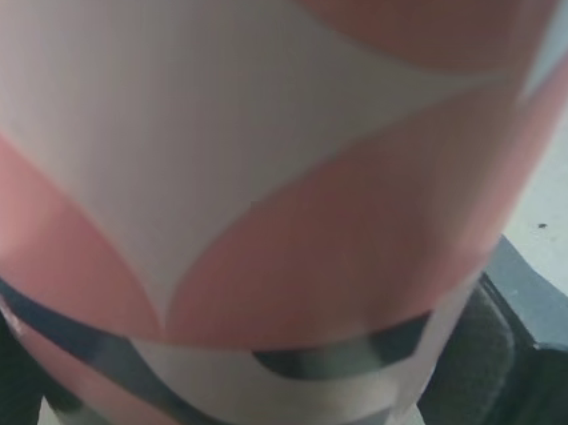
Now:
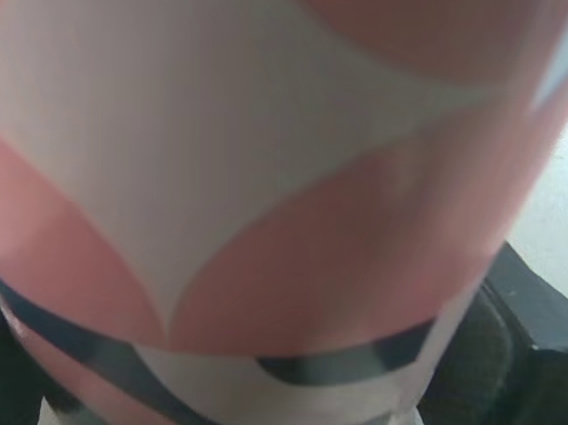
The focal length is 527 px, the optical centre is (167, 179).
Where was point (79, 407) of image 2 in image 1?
on the gripper
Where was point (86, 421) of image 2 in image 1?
on the gripper
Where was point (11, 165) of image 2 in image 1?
moved
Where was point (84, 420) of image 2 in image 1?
on the gripper
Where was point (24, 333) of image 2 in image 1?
on the gripper
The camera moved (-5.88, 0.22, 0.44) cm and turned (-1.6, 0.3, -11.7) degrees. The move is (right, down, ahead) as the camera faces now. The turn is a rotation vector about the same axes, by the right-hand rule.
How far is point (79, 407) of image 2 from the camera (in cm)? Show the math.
Same point in image 1: it moves with the camera, so can't triangulate
Depth by eye ≈ 6.1 cm
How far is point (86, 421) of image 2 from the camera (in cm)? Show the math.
Same point in image 1: it moves with the camera, so can't triangulate
Depth by eye ≈ 6.2 cm
